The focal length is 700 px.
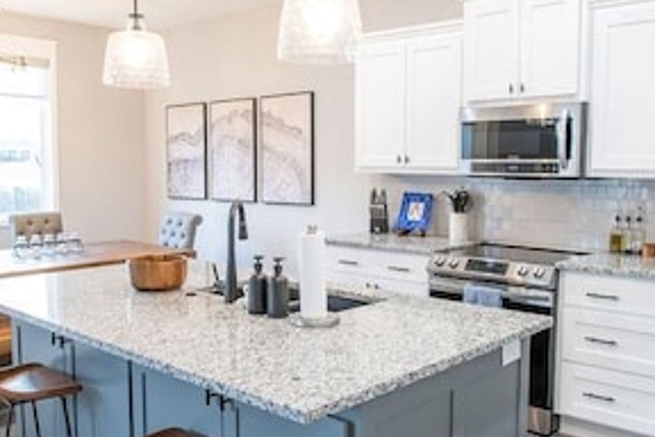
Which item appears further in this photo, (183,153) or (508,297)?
(183,153)

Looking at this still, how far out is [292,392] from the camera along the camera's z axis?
1628mm

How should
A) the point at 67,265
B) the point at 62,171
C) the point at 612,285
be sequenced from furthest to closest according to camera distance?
the point at 62,171, the point at 67,265, the point at 612,285

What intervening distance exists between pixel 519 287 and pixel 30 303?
92.8 inches

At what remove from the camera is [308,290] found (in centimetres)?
224

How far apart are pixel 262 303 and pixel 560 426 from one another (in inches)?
84.6

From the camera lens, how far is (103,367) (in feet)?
8.47

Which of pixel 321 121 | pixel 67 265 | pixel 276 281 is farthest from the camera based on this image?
pixel 321 121

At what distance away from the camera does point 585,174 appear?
12.4ft

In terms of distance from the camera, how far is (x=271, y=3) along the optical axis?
5731 mm

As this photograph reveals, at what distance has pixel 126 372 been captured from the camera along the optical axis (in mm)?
2459

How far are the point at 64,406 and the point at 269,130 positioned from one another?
3.58m

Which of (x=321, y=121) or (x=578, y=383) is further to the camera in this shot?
(x=321, y=121)

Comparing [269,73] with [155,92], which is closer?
[269,73]

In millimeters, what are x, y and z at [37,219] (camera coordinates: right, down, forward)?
(-2370, 10, 5683)

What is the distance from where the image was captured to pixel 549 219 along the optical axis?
424cm

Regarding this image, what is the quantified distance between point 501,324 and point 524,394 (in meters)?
0.31

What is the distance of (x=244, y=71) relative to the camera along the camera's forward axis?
6.07 meters

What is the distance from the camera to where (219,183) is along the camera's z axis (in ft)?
21.1

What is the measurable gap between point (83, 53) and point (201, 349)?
212 inches

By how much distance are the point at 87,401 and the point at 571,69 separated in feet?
9.40

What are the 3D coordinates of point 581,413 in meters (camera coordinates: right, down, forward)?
(1.30, 1.00, 3.60)

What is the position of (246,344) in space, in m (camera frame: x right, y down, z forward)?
(-0.24, 0.37, 2.05)
